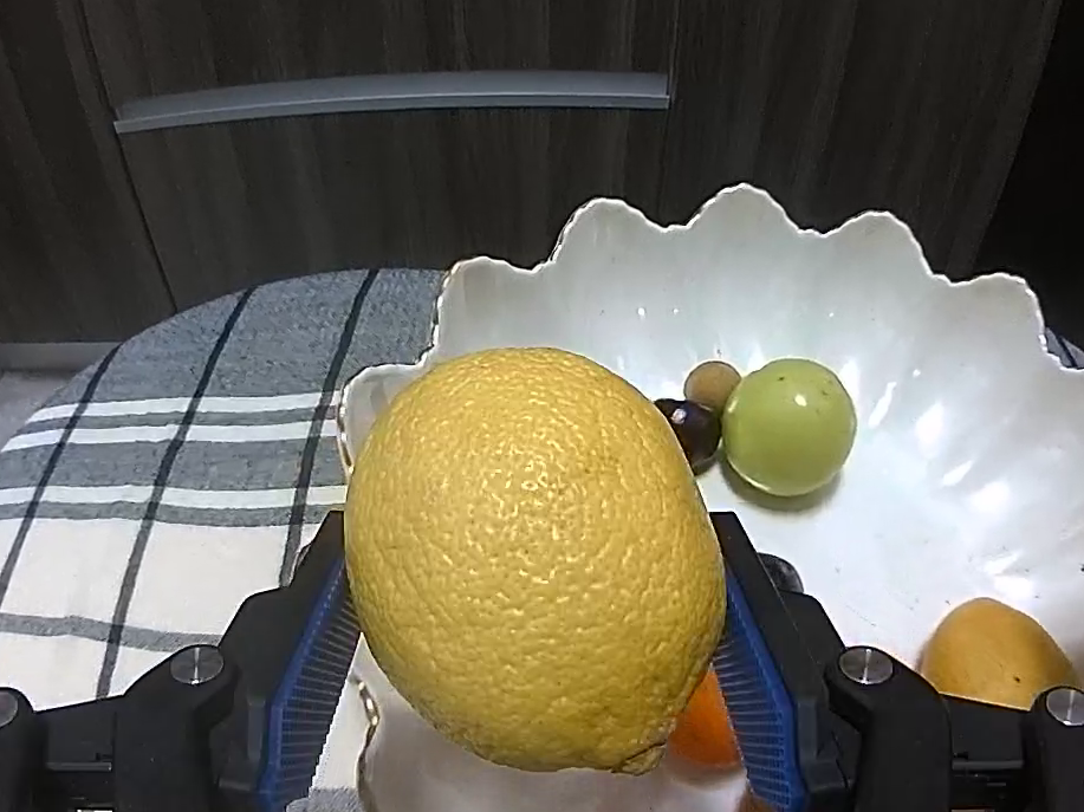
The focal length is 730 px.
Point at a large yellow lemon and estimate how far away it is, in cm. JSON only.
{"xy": [536, 558], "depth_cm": 7.9}
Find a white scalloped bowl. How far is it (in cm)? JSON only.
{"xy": [988, 390], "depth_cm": 24.8}
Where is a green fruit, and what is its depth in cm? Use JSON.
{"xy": [790, 428], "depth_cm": 23.2}
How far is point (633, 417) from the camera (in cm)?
9.3
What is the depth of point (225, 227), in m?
0.773
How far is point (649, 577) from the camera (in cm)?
8.0
